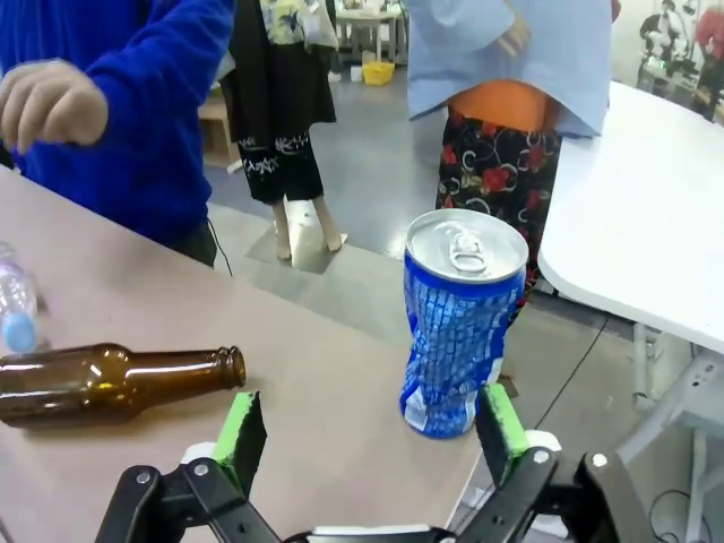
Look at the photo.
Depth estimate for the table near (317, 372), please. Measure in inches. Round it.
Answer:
About 11 in.
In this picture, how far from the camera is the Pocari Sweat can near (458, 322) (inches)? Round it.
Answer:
About 6 in.
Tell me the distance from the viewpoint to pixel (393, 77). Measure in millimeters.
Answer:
About 4169 mm.
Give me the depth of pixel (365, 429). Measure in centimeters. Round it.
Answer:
About 24 cm.
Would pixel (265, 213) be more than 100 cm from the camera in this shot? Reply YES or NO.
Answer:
YES.
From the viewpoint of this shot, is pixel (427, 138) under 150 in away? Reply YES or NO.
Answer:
YES.
